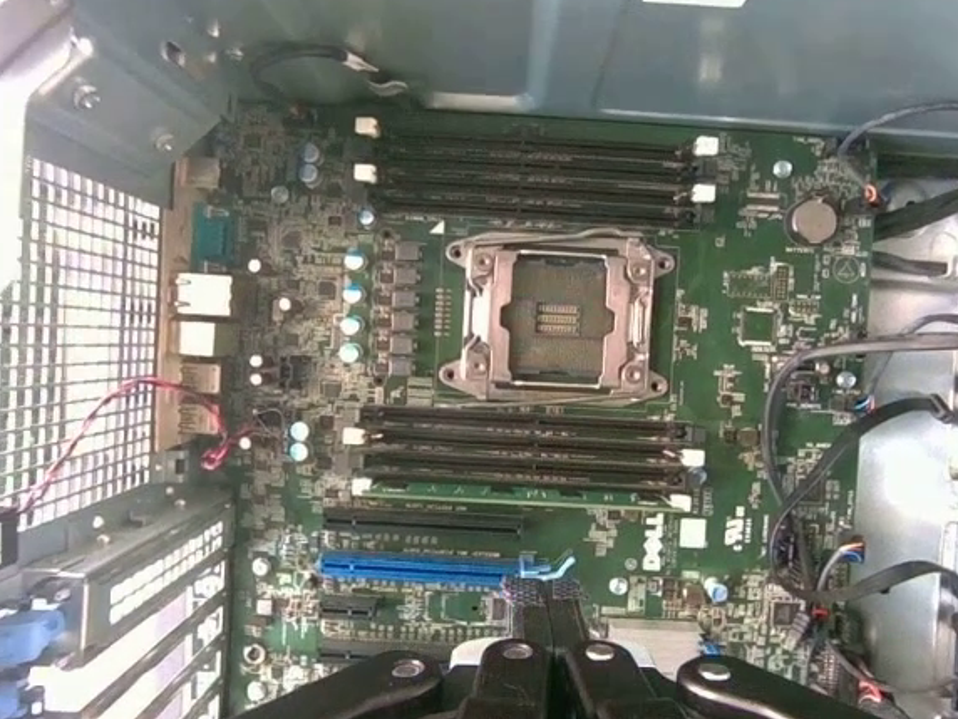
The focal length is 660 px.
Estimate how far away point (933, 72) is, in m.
0.236
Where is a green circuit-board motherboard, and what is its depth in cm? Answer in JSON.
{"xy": [518, 325], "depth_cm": 30.1}
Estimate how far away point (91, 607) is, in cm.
19.8
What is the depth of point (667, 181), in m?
0.299
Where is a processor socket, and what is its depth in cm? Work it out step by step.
Position in the image: (555, 304)
Opposite edges: (556, 235), (556, 396)
Size in the image = 396 - 235 = 161 px
Physical size ≈ 7.3 cm
Depth = focal length * physical size / size in the image = 660 * 7.3 / 161 = 29.9 cm
